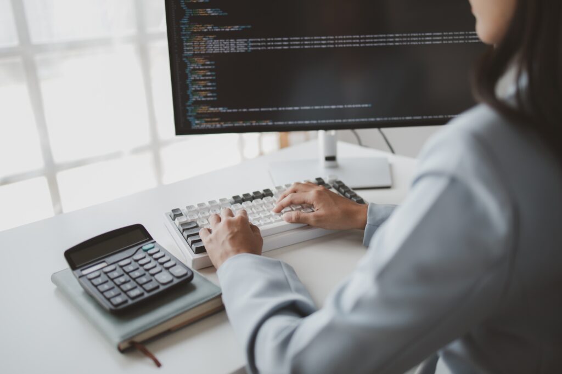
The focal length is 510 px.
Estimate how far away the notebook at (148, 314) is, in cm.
67.6
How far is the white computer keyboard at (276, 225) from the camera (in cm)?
89.0
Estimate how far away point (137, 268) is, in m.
0.733
